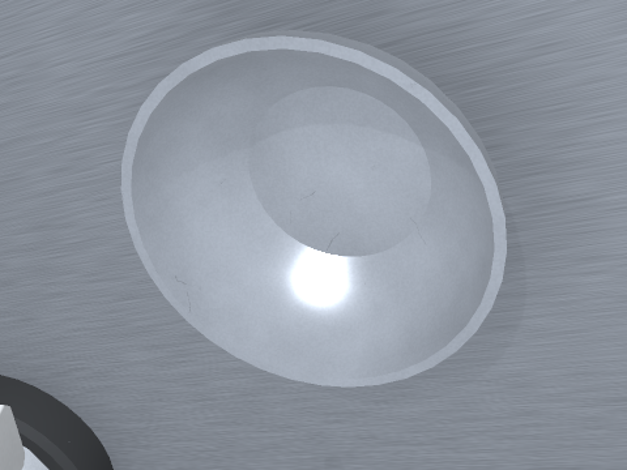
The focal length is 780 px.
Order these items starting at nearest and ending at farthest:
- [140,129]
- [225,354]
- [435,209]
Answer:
[140,129]
[435,209]
[225,354]

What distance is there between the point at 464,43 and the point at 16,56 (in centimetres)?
14.0

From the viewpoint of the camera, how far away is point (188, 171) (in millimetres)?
229

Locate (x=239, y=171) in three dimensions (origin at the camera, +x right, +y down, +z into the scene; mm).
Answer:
(-22, -19, 237)

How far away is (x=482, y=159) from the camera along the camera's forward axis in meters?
0.177

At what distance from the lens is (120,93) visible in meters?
0.242

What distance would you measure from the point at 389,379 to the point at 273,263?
0.054 m

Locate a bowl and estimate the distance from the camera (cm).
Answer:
(315, 208), 23.8 cm

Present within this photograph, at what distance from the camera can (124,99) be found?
0.243 m

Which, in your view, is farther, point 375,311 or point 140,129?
point 375,311

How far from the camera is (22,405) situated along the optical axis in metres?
0.322

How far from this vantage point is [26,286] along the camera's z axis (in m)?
0.300

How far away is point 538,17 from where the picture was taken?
0.635 feet

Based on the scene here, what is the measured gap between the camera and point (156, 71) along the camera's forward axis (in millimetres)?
234

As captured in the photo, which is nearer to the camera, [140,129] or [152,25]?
[140,129]

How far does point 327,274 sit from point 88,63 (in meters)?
0.098

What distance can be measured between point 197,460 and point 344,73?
0.188 m

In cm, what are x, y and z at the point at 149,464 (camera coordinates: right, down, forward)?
(-7.0, 9.8, 33.5)
